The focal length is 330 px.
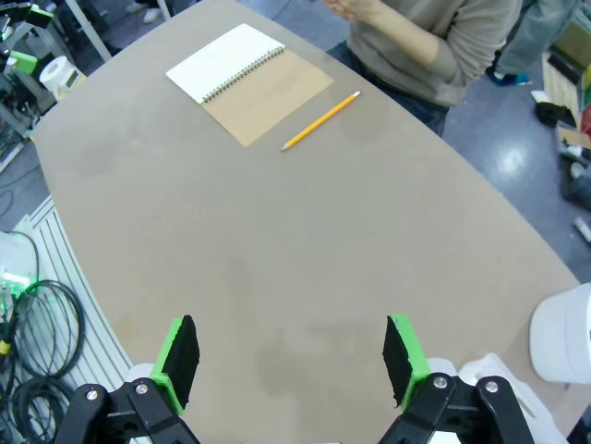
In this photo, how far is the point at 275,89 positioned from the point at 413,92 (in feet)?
1.160

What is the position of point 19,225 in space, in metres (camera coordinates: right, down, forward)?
(-0.735, -0.011, 0.675)

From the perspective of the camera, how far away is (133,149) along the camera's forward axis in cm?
55.2

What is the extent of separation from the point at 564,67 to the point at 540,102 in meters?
0.606

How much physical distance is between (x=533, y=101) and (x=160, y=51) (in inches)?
81.44

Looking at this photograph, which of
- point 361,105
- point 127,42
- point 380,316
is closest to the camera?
point 380,316

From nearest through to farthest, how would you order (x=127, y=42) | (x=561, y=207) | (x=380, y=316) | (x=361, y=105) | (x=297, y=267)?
(x=380, y=316), (x=297, y=267), (x=361, y=105), (x=561, y=207), (x=127, y=42)

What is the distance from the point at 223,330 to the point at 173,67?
53.9 cm

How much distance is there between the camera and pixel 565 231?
1.334 m

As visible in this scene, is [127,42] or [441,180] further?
[127,42]

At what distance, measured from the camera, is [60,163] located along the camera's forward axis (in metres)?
0.563

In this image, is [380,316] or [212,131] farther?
[212,131]

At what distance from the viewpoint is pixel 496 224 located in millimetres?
455

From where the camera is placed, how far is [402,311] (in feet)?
1.395

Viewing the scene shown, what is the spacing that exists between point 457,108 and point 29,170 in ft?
8.711

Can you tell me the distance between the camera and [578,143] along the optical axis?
1418 mm

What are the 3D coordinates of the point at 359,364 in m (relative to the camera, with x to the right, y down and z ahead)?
(0.082, 0.175, 0.406)

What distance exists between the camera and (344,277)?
1.466 ft

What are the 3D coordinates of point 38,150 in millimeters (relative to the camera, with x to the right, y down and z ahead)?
(-586, -180, 587)

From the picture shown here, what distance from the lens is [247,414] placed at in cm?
39.3

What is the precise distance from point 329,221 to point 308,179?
0.073 metres

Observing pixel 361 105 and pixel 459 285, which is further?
pixel 361 105

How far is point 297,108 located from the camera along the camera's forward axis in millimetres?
550
